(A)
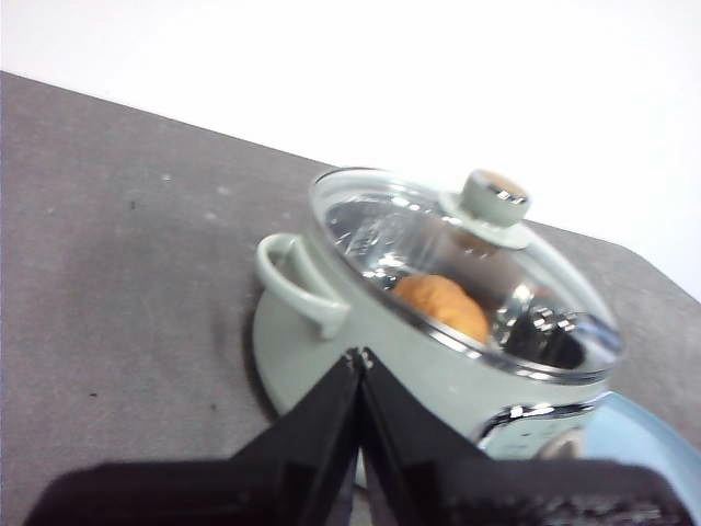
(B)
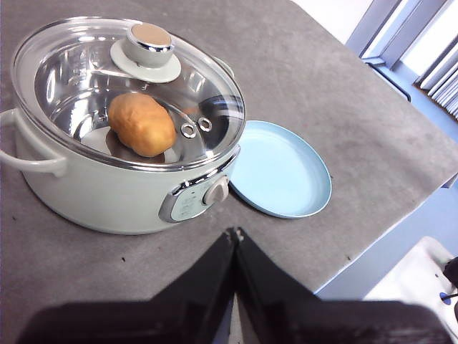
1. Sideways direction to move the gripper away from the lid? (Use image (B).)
Right.
